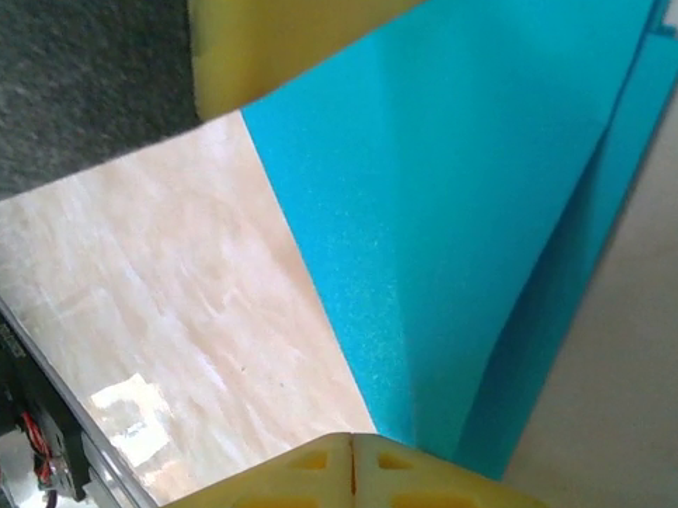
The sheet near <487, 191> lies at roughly 2.9 inches from the camera.
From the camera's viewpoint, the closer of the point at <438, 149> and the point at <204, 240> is the point at <438, 149>.
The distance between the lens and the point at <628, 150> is 2.3 inches.
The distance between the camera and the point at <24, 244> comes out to 11.0 inches.
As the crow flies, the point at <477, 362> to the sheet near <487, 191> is 1.0 inches.
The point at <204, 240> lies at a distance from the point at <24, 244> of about 7.5 inches.
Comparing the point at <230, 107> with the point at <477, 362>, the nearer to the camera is the point at <230, 107>.
